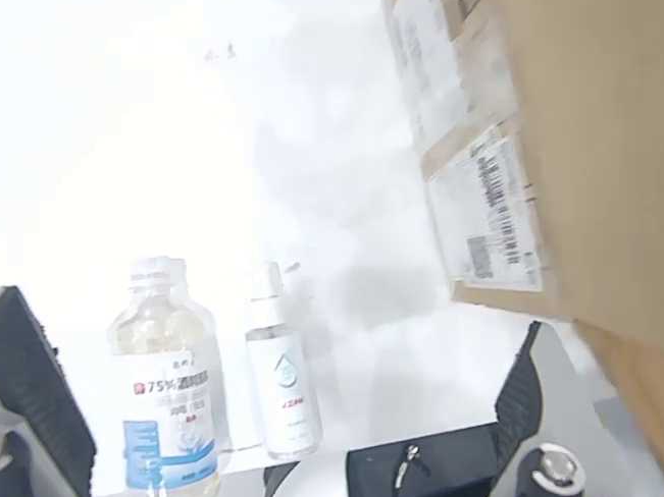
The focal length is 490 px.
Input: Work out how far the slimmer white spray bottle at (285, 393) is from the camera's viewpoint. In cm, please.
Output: About 33.8 cm
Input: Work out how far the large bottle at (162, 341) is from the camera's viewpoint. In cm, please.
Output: About 32.4 cm
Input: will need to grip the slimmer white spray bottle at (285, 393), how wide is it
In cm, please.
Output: About 3.7 cm
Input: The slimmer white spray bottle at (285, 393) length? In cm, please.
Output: About 13.2 cm
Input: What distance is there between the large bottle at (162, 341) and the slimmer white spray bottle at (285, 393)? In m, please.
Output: About 0.091 m
